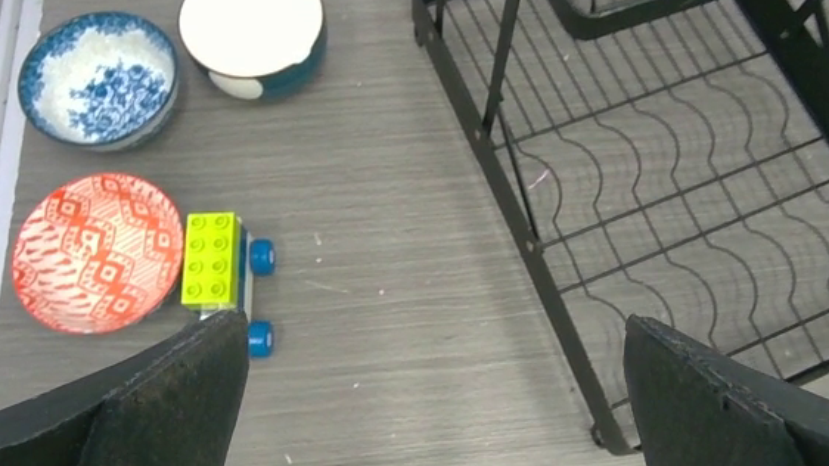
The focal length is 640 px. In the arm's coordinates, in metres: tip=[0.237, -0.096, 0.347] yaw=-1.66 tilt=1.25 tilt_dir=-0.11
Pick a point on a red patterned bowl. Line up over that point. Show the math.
Red patterned bowl: pixel (95, 260)
Going straight down, the gripper lands at: (416, 443)
Gap right in the picture ≈ -0.225 m
Gap up in the picture ≈ 0.117 m
Picture right, in the arm's axes = (cos(yaw), sin(yaw)) = (cos(-1.66), sin(-1.66)) = (-0.089, -0.996)
Picture up, in the arm's axes = (-sin(yaw), cos(yaw)) = (0.996, -0.089)
Move = gap right * picture right + gap up * picture up = -0.225 * (-0.089, -0.996) + 0.117 * (0.996, -0.089) = (0.137, 0.214) m
Goal = tip + move = (0.237, -0.096) + (0.137, 0.214) = (0.374, 0.118) m
Distance to move = sqrt(0.137^2 + 0.214^2) = 0.254 m
Already lined up (within 0.02 m)? 0.254 >= 0.02, so no
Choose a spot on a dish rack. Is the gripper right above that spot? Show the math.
Dish rack: pixel (717, 210)
Going straight down, the gripper lands at: (416, 443)
Gap right in the picture ≈ 0.239 m
Gap up in the picture ≈ 0.177 m
Picture right, in the arm's axes = (cos(yaw), sin(yaw)) = (cos(-1.66), sin(-1.66)) = (-0.089, -0.996)
Picture up, in the arm's axes = (-sin(yaw), cos(yaw)) = (0.996, -0.089)
Move = gap right * picture right + gap up * picture up = 0.239 * (-0.089, -0.996) + 0.177 * (0.996, -0.089) = (0.155, -0.254) m
Goal = tip + move = (0.237, -0.096) + (0.155, -0.254) = (0.392, -0.350) m
Distance to move = sqrt(0.155^2 + (-0.254)^2) = 0.298 m
Lined up (within 0.02 m)? 0.298 >= 0.02, so no
